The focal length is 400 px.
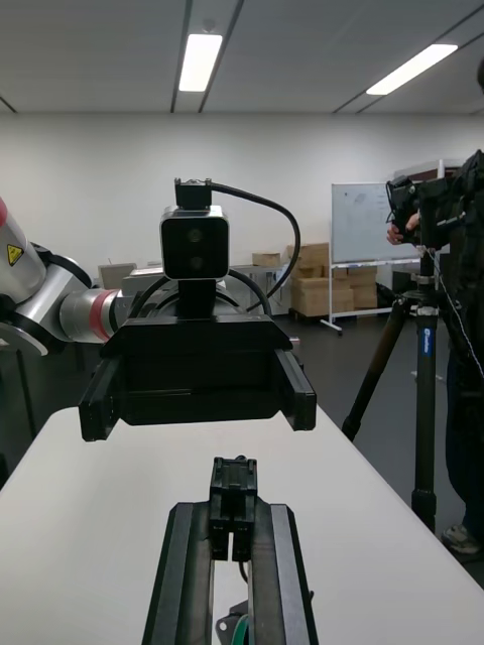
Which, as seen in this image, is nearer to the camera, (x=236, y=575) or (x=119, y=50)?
(x=236, y=575)

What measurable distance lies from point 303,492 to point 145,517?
10.98 inches

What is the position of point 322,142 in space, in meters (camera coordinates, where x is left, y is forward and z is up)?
(-1.225, 5.638, 2.591)

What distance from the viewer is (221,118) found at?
17.481ft

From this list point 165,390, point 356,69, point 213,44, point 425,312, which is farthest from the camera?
point 356,69

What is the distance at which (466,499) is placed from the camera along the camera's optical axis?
4.818ft

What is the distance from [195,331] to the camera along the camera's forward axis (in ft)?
0.768

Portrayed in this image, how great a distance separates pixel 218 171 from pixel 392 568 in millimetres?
5420

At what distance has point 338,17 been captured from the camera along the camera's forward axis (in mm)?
3448

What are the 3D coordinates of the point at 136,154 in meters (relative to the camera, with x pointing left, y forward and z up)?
(1.299, 5.136, 2.202)

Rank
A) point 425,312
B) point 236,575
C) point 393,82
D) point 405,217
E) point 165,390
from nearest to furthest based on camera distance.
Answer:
point 165,390
point 236,575
point 425,312
point 405,217
point 393,82

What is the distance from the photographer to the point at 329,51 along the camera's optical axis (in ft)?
13.078

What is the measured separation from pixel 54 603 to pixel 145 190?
523.7 centimetres

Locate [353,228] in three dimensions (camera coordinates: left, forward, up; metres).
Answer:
(-1.437, 4.865, 1.174)

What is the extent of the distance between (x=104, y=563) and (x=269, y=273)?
5.162m

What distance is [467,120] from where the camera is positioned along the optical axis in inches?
240.38

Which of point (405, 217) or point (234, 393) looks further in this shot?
point (405, 217)

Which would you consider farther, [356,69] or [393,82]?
[393,82]

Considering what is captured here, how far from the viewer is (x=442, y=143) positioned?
6.062m

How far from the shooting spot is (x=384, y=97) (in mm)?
5282

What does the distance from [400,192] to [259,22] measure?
3351 millimetres

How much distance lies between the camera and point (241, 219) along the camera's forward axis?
542.8 cm

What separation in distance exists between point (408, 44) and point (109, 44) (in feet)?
9.666
